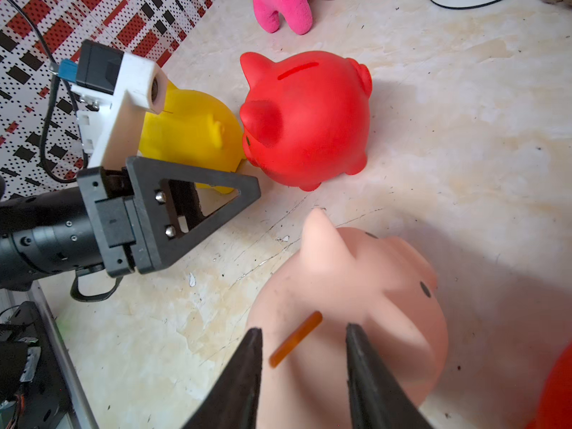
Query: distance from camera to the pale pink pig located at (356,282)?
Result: ~11.0 cm
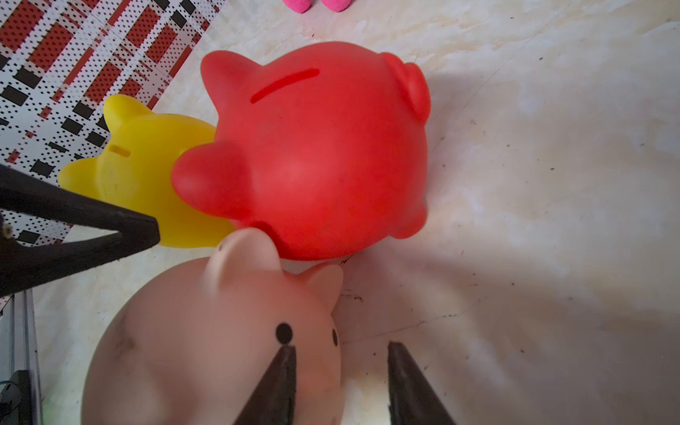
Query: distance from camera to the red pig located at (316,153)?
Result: ~10.5 cm
